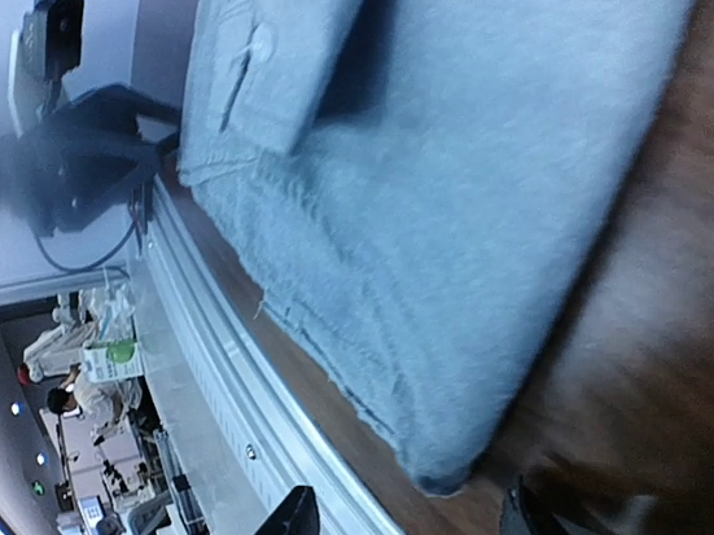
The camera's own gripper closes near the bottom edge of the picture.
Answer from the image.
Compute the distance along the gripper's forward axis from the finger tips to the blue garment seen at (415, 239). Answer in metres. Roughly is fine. 0.03 m or so.
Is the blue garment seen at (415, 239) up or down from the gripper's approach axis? You'd move up.
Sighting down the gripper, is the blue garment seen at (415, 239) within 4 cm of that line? no
